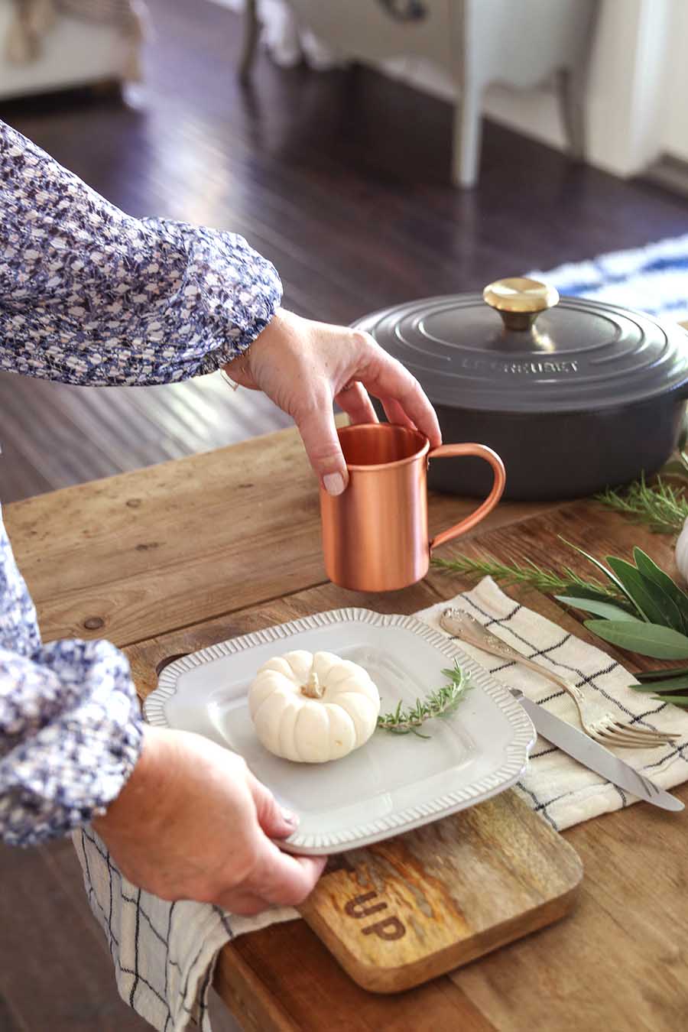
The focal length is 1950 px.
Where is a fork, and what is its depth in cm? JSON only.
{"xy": [584, 706], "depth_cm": 123.1}
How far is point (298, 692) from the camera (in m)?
1.158
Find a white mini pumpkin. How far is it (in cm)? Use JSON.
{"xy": [313, 706], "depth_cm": 113.5}
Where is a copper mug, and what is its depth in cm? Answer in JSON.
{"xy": [390, 507], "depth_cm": 129.6}
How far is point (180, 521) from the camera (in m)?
1.481
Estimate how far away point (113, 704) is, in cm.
100.4
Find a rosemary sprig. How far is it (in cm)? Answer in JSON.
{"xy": [527, 576], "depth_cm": 137.0}
